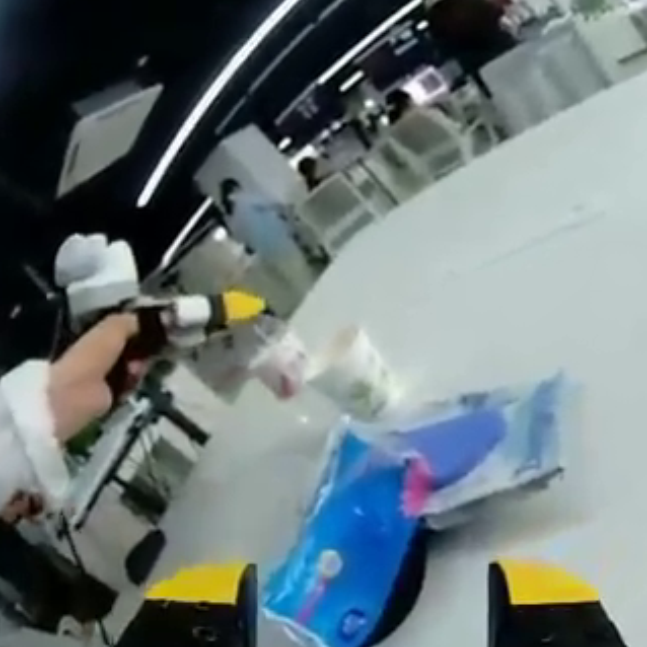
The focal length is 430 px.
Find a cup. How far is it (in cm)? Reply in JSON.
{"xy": [353, 376], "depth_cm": 38.8}
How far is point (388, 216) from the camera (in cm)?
113.6
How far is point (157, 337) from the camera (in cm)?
33.3
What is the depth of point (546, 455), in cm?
20.8
